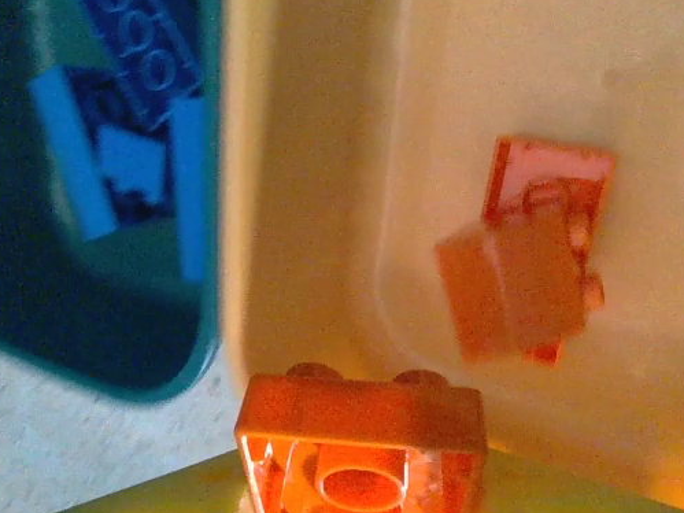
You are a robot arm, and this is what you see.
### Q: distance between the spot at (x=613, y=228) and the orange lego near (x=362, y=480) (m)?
Approx. 0.12 m

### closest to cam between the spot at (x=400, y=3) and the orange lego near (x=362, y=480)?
The orange lego near (x=362, y=480)

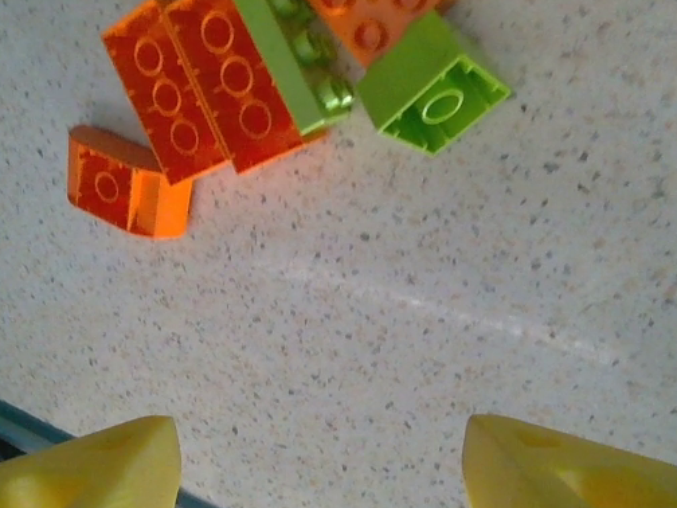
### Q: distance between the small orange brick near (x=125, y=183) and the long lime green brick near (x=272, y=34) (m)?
Approx. 0.10 m

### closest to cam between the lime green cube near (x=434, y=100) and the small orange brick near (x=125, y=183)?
The lime green cube

